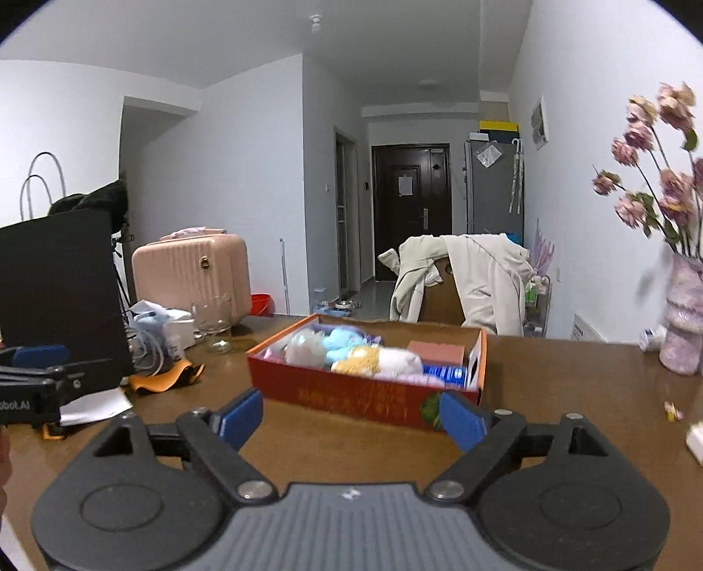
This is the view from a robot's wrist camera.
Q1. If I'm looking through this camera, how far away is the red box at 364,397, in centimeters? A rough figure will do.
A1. Somewhere near 40 centimeters.

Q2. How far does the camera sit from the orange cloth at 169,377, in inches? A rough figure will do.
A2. The camera is 20 inches from the orange cloth at 169,377.

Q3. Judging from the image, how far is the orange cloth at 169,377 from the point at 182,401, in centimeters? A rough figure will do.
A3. Just about 8 centimeters.

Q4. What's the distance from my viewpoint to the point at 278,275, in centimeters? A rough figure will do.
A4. I'd say 313 centimeters.

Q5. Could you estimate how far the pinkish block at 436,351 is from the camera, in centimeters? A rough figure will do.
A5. 55 centimeters, roughly.

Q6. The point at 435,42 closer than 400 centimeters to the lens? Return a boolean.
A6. True

